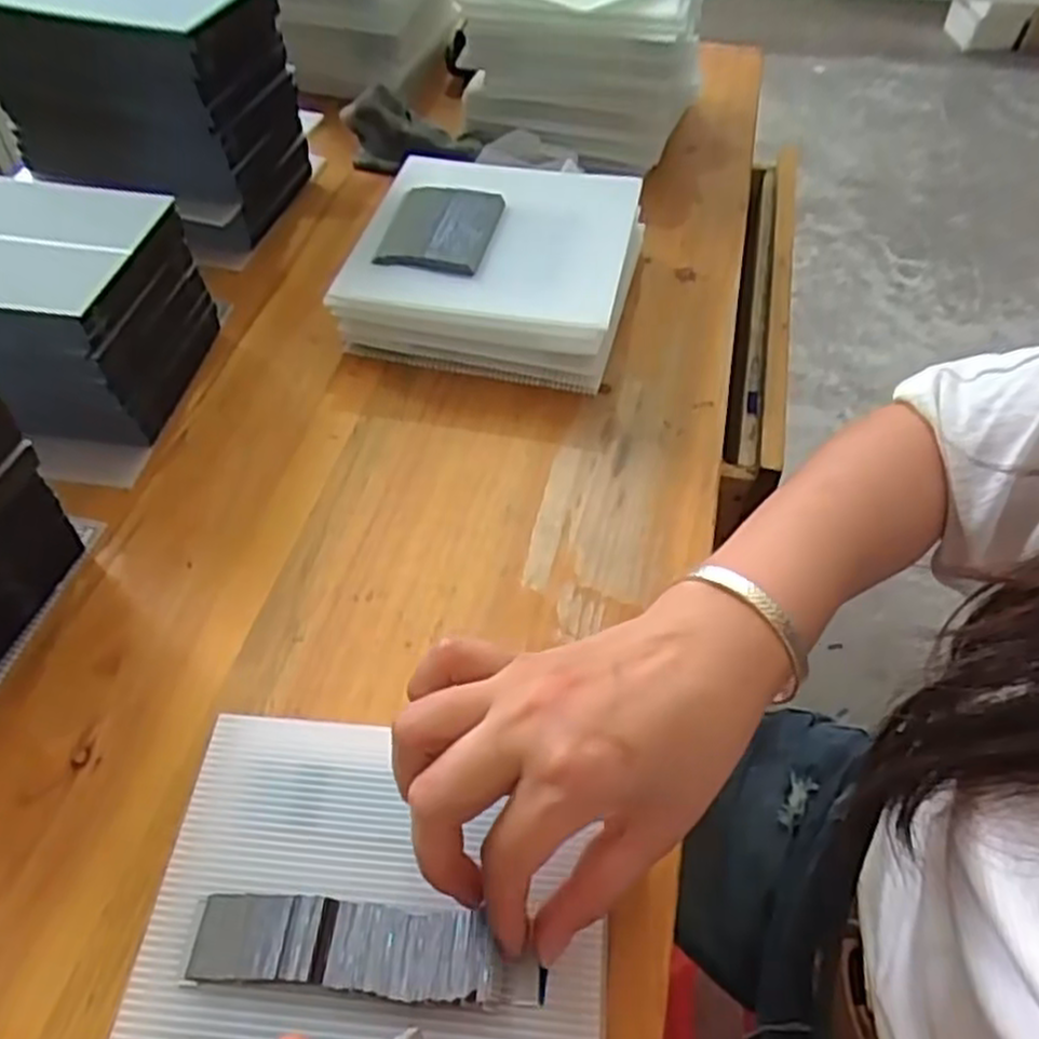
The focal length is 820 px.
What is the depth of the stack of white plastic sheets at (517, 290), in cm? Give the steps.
Opposite edges: (354, 245), (629, 290)
Physical span ≈ 17.6 cm
Span in the image = √((629 - 354)² + (290 - 245)²) = 279 px
Distance from the camera = focal length × physical span / span in the image = 820 × 17.6 / 279 = 51.7 cm
